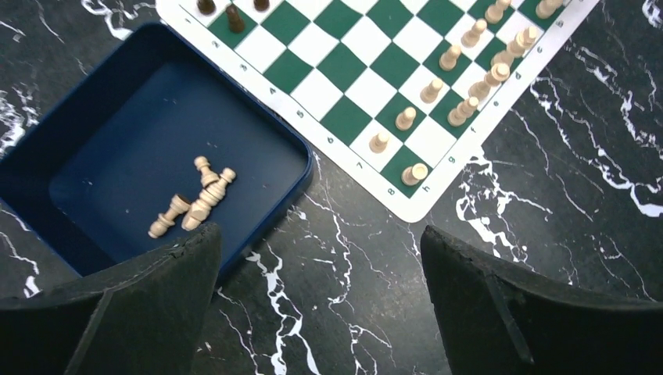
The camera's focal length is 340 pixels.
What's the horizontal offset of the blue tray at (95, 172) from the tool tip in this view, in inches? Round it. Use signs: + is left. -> 8
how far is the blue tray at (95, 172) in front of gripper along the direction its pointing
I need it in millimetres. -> 127
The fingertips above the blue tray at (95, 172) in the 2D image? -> no
